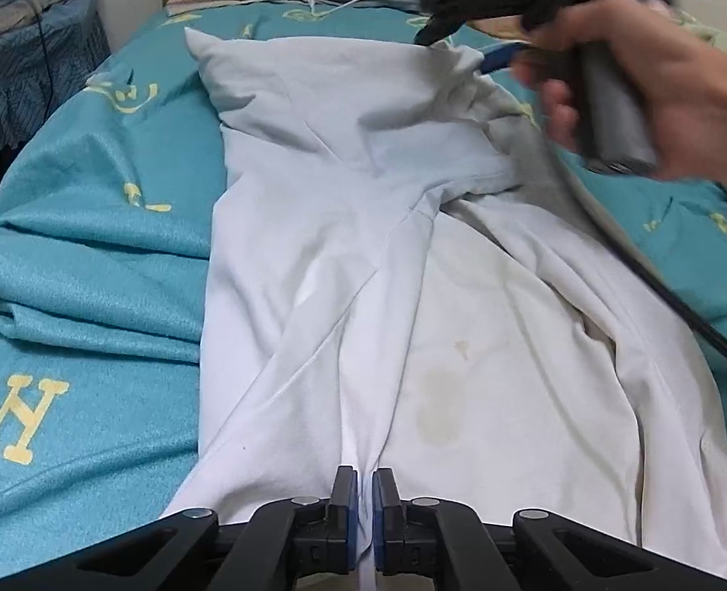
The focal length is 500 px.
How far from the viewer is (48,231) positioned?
0.815 ft

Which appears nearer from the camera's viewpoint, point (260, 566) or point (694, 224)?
point (260, 566)

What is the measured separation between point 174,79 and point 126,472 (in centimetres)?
39.7

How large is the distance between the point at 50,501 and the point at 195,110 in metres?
0.34

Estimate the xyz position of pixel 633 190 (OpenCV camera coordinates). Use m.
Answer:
(0.258, -0.109, 0.425)

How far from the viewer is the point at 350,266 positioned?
224 millimetres

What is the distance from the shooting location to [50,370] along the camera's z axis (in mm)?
202

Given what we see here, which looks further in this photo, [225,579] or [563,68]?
[563,68]

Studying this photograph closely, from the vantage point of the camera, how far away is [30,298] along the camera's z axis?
0.20 meters

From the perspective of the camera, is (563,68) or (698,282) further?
(698,282)

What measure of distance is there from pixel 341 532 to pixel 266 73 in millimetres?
324

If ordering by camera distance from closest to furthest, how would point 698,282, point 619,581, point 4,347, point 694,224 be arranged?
point 619,581 → point 4,347 → point 698,282 → point 694,224

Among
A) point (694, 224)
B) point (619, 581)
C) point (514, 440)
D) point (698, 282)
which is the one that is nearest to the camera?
point (619, 581)

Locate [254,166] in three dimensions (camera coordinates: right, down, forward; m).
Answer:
(-0.063, -0.077, 0.281)

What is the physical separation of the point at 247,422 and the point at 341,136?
0.21 m

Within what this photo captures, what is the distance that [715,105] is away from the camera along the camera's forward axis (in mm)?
176

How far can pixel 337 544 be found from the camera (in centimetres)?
9.3

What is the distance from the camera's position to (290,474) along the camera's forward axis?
0.15 meters

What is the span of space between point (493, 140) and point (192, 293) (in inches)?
10.22

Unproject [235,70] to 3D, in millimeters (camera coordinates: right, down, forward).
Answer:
(-94, -170, 336)

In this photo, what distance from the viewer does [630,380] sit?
0.20 m

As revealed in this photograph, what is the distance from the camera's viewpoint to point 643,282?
0.27m

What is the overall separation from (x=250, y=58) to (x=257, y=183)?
145 millimetres
